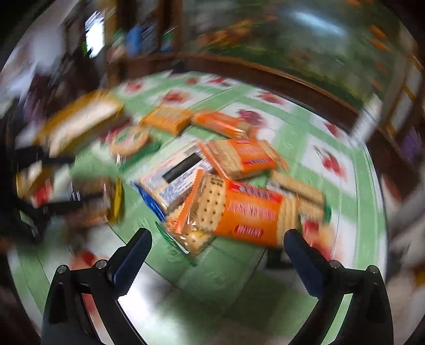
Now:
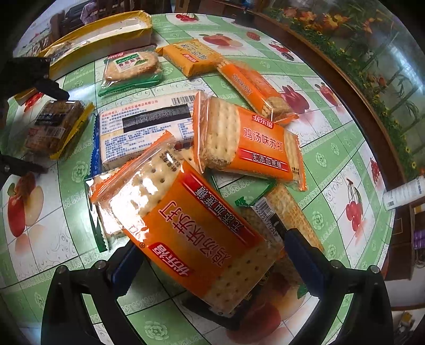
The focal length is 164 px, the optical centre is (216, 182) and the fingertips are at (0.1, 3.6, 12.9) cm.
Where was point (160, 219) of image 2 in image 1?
[231, 213]
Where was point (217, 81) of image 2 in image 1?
[196, 130]
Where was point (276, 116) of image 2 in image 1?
[249, 134]
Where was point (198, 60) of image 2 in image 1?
[177, 121]
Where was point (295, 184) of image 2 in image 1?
[281, 167]
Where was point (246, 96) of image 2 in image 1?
[222, 132]
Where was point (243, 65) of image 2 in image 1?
[206, 110]
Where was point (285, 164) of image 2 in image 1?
[268, 158]
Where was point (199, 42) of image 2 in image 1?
[164, 106]
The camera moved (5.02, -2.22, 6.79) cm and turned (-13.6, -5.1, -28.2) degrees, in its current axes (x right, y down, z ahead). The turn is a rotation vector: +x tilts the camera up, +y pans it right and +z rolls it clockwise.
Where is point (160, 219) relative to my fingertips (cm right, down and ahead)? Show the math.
Match in image 1: (231, 213)
Lens distortion: small
With the camera's turn undone = (231, 213) rotated by (13.6, 5.1, 28.2) degrees = (238, 182)
Parallax in x = 238 - 160 = 78 px
Pixels from centre = 238 - 216 = 22 px
Depth = (focal length * move right - pixels from centre * move ahead) / parallax = (164 * 5.02 - 22 * 6.79) / 78 = (823.28 - 149.38) / 78 = 673.9 / 78 = 8.6 cm
Right of the camera: about -3.2 cm
Down from the camera: about 2.1 cm
From the fingertips = (right, down, depth) - fingertips = (-3.2, 2.1, 8.6) - (0.1, 3.6, 12.9) = (-3.3, -1.5, -4.3) cm
Would closing now pinch that exact spot? no
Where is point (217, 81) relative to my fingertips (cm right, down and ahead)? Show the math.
Match in image 1: (196, 130)
Lens distortion: large, but it mostly cancels out here
With the camera's turn undone = (196, 130) rotated by (13.6, 5.1, 28.2) degrees = (249, 84)
Parallax in x = 249 - 217 = 32 px
Pixels from centre = 249 - 216 = 33 px
Depth = (focal length * move right - pixels from centre * move ahead) / parallax = (164 * 5.02 - 33 * 6.79) / 32 = (823.28 - 224.07) / 32 = 599.21 / 32 = 18.7 cm
Right of the camera: about 0.1 cm
Down from the camera: about -13.4 cm
From the fingertips = (right, down, depth) - fingertips = (0.1, -13.4, 18.7) - (0.1, 3.6, 12.9) = (0.0, -17.0, 5.8) cm
Would closing now pinch that exact spot? no
